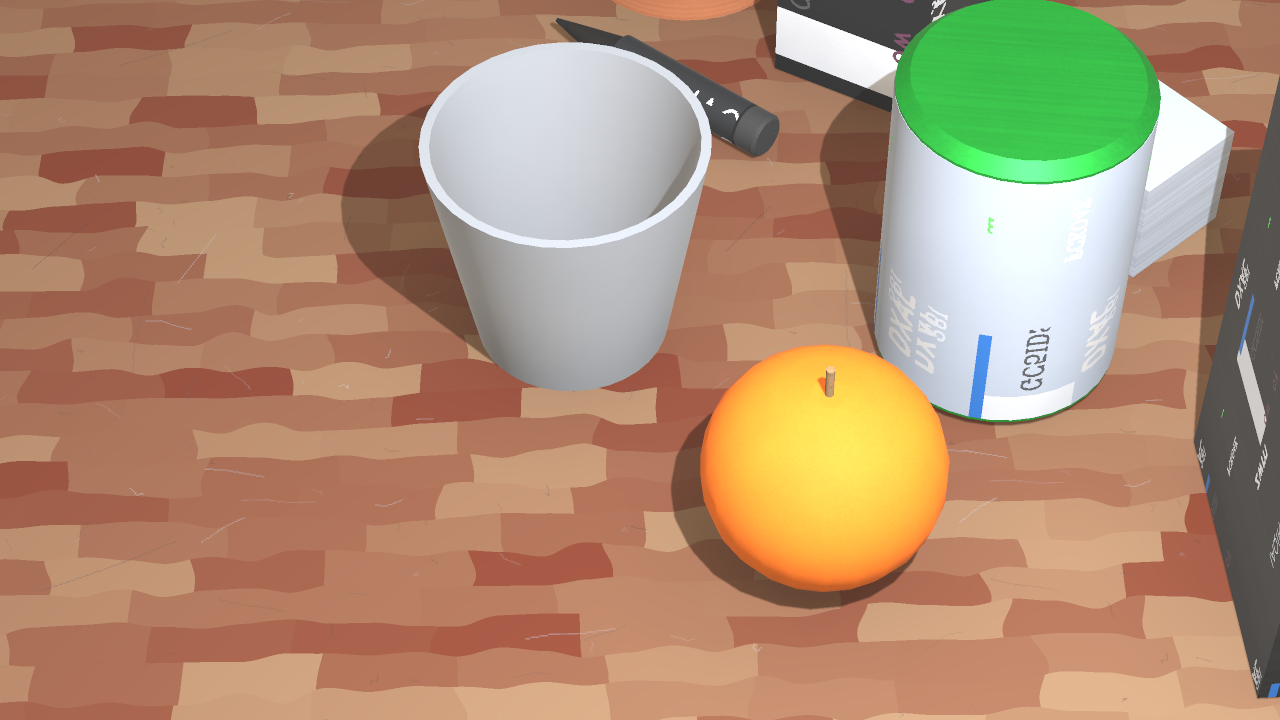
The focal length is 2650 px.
Q: What distance is the cup seen at 567,180 from the camera at?
A: around 82.6cm
Q: Can you tell how much farther the camera is from pixel 799,40 than from the can seen at 1012,206?
A: around 16.1cm
Q: So how far is pixel 943,272 from the can seen at 1012,206?
A: around 3.8cm
Q: What's the range from the camera to pixel 1206,72?
A: around 89.8cm
